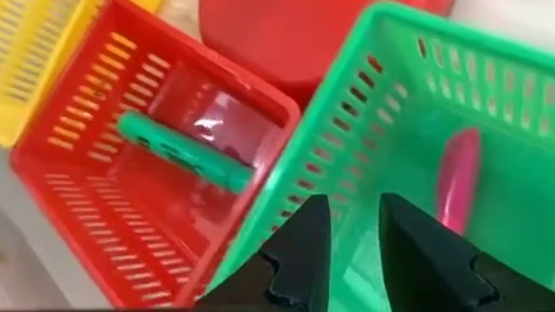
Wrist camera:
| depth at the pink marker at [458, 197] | 7.3 inches. |
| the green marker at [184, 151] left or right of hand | Left. |
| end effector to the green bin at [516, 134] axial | 3.1 inches. |
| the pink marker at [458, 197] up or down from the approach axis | Down. |
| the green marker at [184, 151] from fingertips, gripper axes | Left: 3.2 inches, then down: 1.6 inches, then forward: 5.1 inches. |
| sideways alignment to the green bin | Right: 2.8 inches. |
